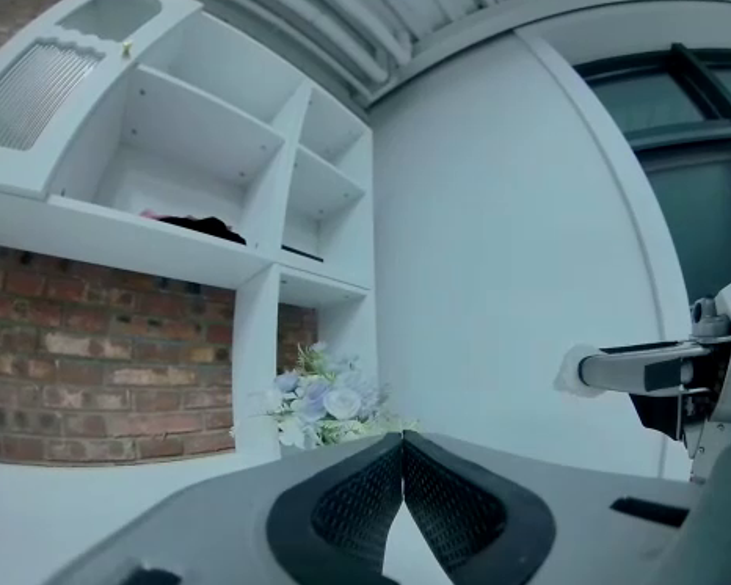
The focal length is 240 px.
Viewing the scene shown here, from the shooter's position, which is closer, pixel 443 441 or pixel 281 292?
pixel 443 441

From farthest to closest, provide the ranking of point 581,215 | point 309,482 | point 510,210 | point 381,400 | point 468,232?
1. point 468,232
2. point 510,210
3. point 581,215
4. point 381,400
5. point 309,482

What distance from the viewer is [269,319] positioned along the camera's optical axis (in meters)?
0.43

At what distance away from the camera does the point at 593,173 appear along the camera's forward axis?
53.5cm

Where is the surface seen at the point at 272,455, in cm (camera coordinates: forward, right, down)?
(36.4, -17.8, 29.2)

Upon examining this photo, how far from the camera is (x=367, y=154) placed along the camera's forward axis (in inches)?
31.27

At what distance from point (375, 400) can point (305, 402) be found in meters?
0.09

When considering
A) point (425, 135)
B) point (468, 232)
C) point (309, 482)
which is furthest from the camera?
point (425, 135)

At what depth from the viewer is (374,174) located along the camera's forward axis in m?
1.27

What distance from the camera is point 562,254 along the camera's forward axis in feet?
1.91

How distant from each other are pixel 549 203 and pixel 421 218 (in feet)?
1.66

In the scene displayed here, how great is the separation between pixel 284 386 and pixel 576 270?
798 millimetres

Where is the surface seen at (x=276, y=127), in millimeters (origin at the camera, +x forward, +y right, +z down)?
(649, -280, -509)

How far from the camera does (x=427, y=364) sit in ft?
2.71

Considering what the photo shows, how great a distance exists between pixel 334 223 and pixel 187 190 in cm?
45.6

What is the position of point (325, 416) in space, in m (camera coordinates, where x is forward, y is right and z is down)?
(0.259, -0.050, 0.147)

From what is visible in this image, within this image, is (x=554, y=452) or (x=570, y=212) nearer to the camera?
(x=554, y=452)

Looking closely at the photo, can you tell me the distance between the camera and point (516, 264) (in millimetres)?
678

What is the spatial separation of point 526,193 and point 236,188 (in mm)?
939

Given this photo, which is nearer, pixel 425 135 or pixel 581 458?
pixel 581 458

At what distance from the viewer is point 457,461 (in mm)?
69

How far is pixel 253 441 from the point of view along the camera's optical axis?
418mm

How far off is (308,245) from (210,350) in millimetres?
457
